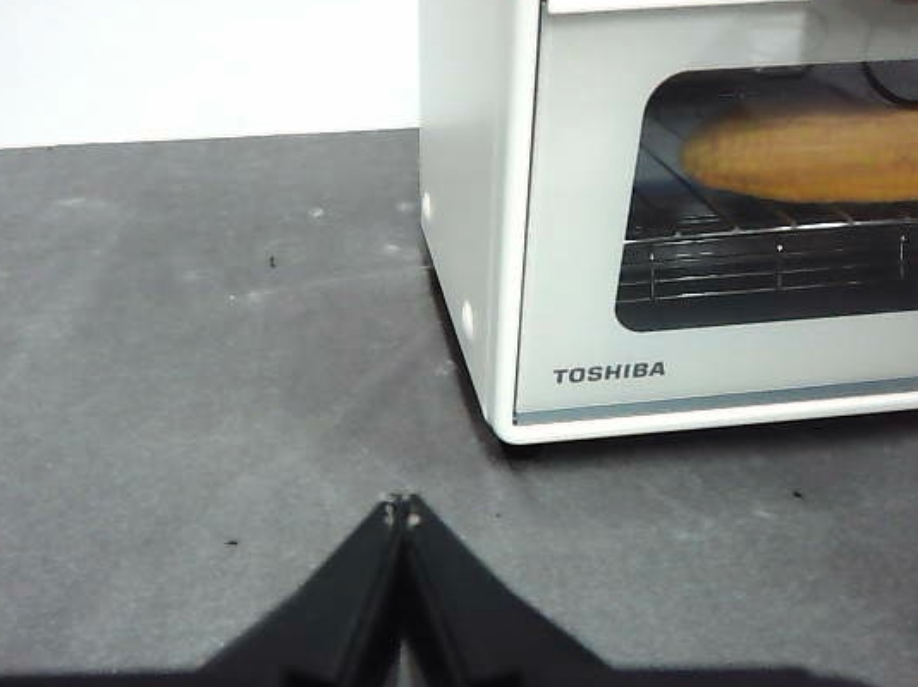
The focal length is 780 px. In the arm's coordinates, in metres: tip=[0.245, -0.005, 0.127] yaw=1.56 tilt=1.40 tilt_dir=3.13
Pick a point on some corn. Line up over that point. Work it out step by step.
Corn: pixel (853, 155)
Where the gripper would land: below the picture
Error right in the picture ~ 0.139 m
Error up in the picture ~ 0.150 m
Picture right, in the arm's axes = (cos(yaw), sin(yaw)) = (cos(1.56), sin(1.56)) = (0.011, 1.000)
Picture up, in the arm's axes = (-sin(yaw), cos(yaw)) = (-1.000, 0.011)
Move = error right * picture right + error up * picture up = 0.139 * (0.011, 1.000) + 0.150 * (-1.000, 0.011) = (-0.148, 0.141) m
New position = tip + move = (0.245, -0.005) + (-0.148, 0.141) = (0.097, 0.136) m
Distance to move = sqrt((-0.148)**2 + 0.141**2) = 0.204 m
Lined up before the move (within 0.02 m)? 0.204 >= 0.02, so no
